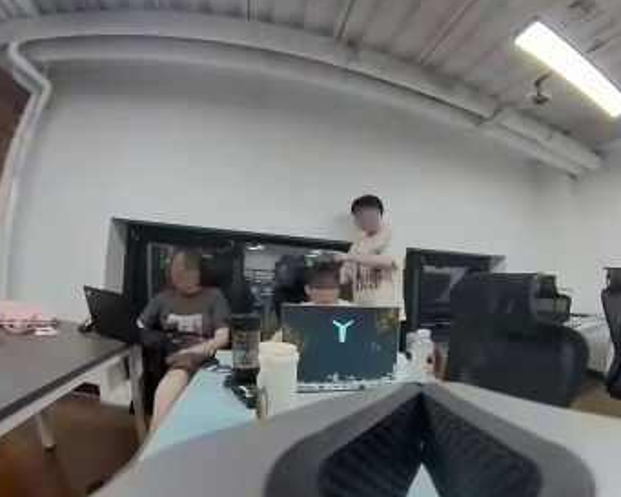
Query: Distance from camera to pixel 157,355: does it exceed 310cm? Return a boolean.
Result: False
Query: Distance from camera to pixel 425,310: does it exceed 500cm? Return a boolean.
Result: False
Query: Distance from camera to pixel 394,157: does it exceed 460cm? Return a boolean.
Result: False
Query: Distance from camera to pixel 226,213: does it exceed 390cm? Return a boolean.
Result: False
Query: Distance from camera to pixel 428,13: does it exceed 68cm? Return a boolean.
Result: True
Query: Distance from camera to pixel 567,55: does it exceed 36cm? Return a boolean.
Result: True
